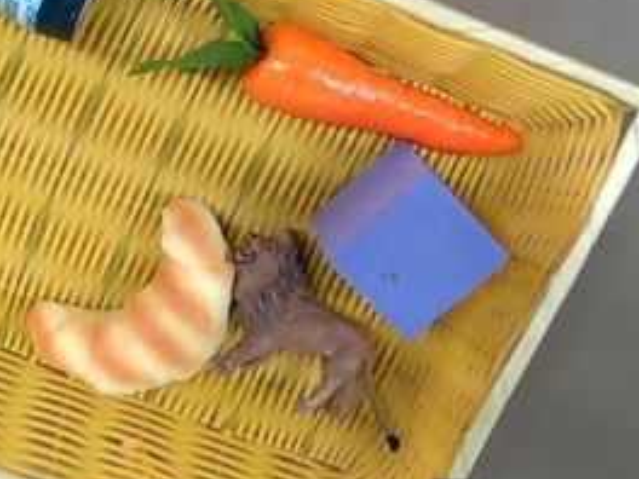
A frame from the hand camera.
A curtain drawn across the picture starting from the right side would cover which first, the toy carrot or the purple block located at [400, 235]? The purple block
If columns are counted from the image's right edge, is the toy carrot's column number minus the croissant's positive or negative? Negative
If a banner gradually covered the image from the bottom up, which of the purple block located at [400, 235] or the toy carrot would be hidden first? The purple block
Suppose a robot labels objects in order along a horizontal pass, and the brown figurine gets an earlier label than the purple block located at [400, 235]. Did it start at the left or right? Left
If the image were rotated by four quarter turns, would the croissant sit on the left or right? Left
